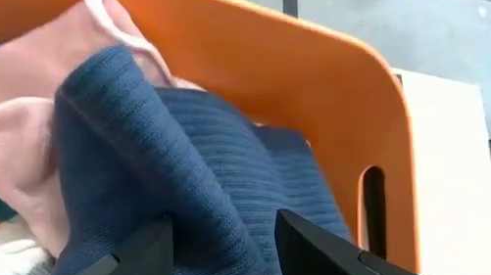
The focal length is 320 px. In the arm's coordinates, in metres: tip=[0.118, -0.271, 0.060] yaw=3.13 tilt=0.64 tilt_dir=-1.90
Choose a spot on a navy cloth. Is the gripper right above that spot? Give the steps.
Navy cloth: at (213, 226)
Going straight down, the gripper lands at: (229, 221)
Offset right in the picture ≈ -0.009 m
Offset up in the picture ≈ -0.003 m
Picture right, in the arm's axes = (cos(yaw), sin(yaw)) = (cos(3.13), sin(3.13)) = (-1.000, 0.012)
Picture up, in the arm's axes = (-sin(yaw), cos(yaw)) = (-0.012, -1.000)
Move = offset right × picture right + offset up × picture up = -0.009 × (-1.000, 0.012) + (-0.003) × (-0.012, -1.000) = (0.009, 0.003) m
Target = tip + move = (0.118, -0.271) + (0.009, 0.003) = (0.127, -0.268) m
Length of the move = √(0.009² + 0.003²) = 0.009 m
Lined up (within 0.02 m)? 0.009 < 0.02, so yes
